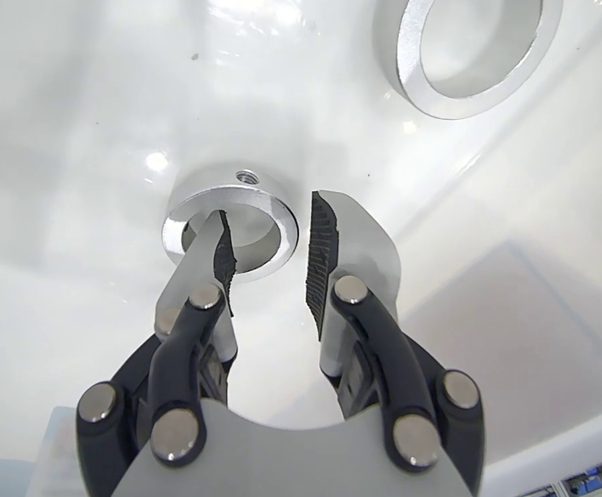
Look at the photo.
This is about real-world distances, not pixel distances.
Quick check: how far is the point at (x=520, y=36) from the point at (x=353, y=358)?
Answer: Roughly 0.106 m.
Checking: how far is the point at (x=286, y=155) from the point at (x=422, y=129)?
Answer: Roughly 0.052 m.
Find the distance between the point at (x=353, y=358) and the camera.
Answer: Roughly 0.082 m.
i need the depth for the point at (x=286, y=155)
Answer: Roughly 0.113 m.
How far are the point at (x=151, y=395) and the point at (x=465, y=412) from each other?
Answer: Roughly 0.065 m.
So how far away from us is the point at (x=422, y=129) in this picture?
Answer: Roughly 0.115 m.
